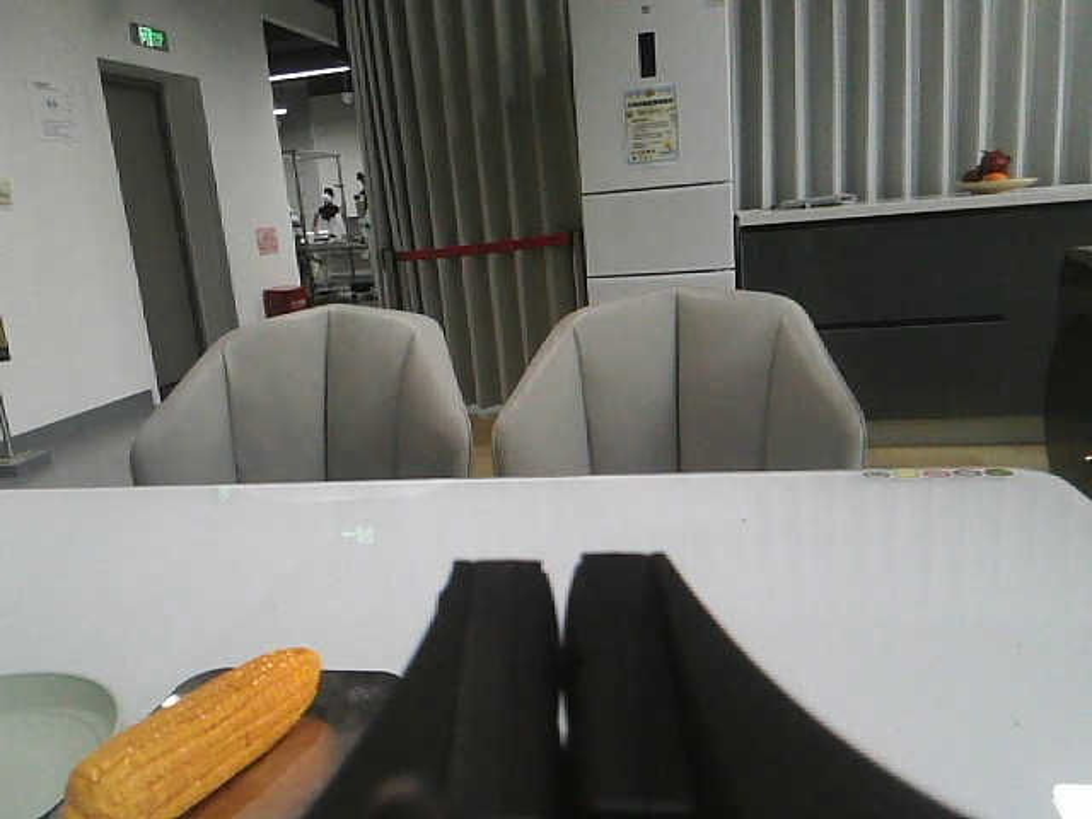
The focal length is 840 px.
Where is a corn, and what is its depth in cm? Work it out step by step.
Location: (161, 766)
Edge pixels: (172, 705), (219, 784)
Size in the image = √((219 − 172)² + (784 − 705)²) = 92 px
Real size ≈ 4.2 cm
Distance = focal length × real size ÷ size in the image = 840 × 4.2 ÷ 92 = 38.3 cm
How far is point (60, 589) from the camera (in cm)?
74.4
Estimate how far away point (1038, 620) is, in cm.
56.1
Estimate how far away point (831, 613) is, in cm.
59.0
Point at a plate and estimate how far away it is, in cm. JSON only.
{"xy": [58, 717], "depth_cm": 52.1}
